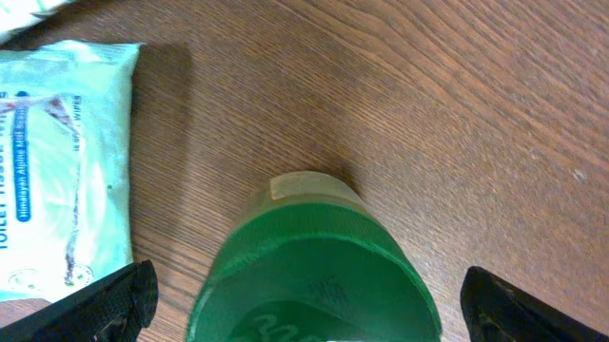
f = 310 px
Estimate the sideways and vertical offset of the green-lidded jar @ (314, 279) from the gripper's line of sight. 0.1 inches to the right and 0.7 inches up
